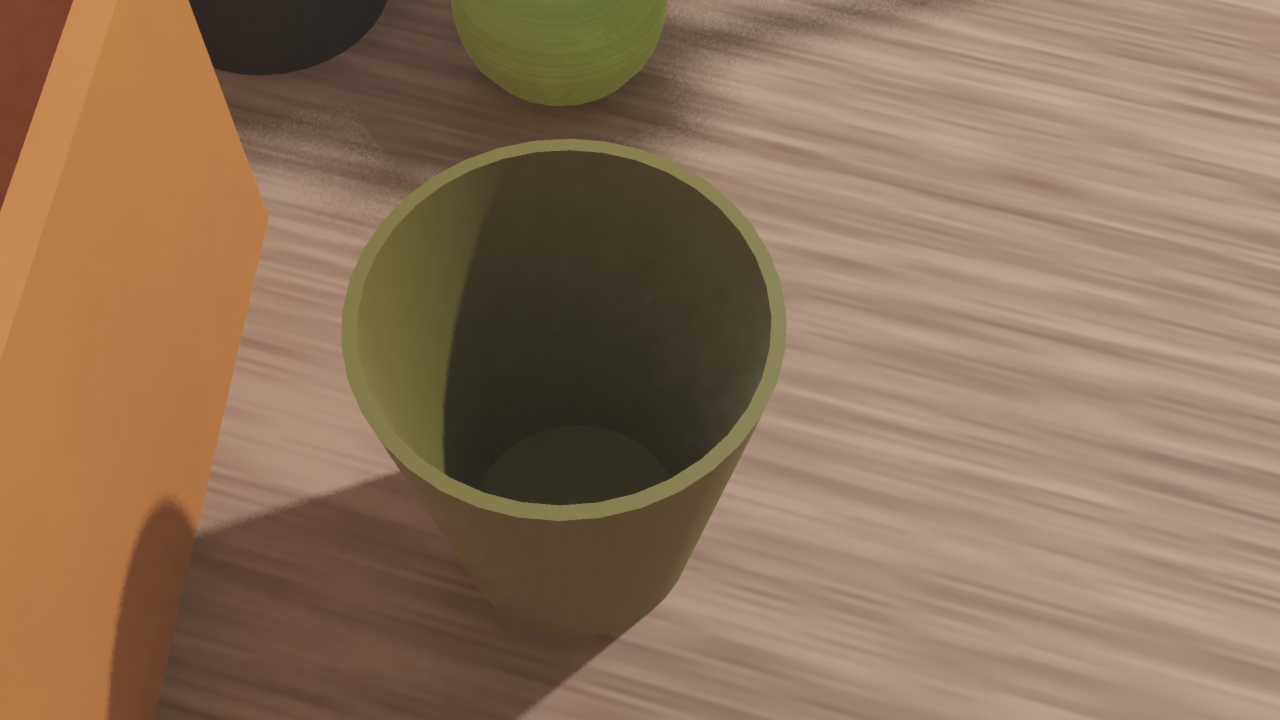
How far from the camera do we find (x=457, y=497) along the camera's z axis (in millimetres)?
250

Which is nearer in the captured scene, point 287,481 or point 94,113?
point 94,113

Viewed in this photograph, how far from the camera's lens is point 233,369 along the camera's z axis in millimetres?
382

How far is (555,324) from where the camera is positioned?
335mm

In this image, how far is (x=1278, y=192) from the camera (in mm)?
418

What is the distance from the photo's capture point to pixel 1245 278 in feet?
1.32

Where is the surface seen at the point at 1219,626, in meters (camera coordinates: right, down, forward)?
(0.147, 0.067, 0.351)

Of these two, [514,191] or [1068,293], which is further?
[1068,293]

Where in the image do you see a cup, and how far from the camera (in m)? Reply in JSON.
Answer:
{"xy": [566, 369], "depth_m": 0.350}

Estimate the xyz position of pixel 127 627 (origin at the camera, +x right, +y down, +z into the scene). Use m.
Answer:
(-0.116, 0.061, 0.314)

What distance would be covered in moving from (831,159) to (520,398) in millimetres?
132

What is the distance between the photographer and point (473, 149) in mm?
421

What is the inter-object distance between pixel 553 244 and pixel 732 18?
0.17 m

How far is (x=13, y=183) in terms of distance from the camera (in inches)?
10.41

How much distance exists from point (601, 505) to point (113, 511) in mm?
120

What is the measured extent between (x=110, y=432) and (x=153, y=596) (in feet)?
0.17

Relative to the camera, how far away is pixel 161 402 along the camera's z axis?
0.33 metres

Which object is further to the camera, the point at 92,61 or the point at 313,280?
the point at 313,280
